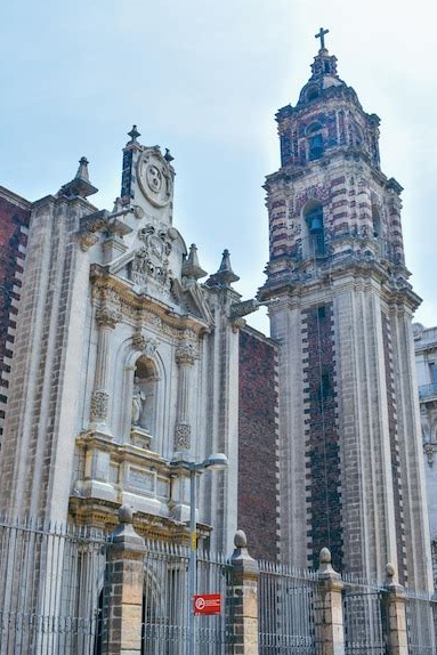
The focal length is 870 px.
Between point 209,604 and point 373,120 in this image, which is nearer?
point 209,604

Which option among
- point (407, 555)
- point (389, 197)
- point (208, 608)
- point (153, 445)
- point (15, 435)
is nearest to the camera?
point (208, 608)

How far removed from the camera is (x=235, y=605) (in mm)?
15819

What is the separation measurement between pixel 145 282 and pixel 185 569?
24.6 ft

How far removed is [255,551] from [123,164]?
473 inches

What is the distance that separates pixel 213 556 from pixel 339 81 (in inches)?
952

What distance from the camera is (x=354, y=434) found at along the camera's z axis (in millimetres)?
27762

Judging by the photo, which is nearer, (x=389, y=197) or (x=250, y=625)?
(x=250, y=625)

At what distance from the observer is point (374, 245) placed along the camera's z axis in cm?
3071

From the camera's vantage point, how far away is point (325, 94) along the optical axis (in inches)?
1350

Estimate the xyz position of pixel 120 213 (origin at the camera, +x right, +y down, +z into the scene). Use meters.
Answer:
(-2.47, -2.86, 21.91)

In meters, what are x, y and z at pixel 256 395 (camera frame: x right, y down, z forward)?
(1.23, 2.22, 28.50)

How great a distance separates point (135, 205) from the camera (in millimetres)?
23829

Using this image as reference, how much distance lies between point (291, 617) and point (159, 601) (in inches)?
140

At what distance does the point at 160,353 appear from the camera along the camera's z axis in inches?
935

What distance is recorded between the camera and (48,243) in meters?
21.1

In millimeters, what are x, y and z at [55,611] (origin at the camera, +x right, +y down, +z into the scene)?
(-3138, 5451, 16819)

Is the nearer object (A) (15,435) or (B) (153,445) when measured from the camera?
(A) (15,435)

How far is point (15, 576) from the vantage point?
17.4 metres

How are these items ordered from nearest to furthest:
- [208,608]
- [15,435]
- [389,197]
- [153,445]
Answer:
[208,608]
[15,435]
[153,445]
[389,197]

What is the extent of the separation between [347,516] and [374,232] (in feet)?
36.5

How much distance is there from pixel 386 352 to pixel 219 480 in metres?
9.30

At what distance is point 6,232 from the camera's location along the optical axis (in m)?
20.9
